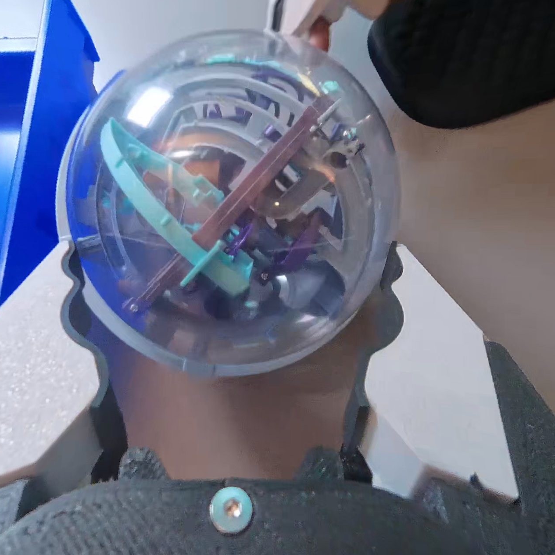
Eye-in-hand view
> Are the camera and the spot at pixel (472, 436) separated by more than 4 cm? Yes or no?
yes
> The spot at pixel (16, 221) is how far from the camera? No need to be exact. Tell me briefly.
Depth: 15 cm.
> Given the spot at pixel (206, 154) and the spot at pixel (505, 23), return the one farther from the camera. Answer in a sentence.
That would be the spot at pixel (505, 23).
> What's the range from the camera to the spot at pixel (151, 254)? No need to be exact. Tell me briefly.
13 cm or so.
